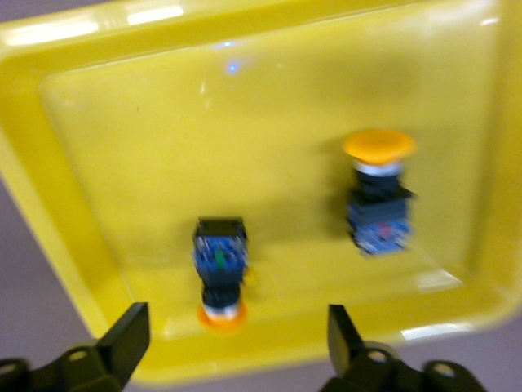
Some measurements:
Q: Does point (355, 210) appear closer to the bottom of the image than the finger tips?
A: no
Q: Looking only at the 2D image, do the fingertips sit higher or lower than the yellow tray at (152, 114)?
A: lower
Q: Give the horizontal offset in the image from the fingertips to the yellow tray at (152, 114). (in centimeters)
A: left by 5.7
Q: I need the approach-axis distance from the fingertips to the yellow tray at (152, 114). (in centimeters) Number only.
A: 4.5
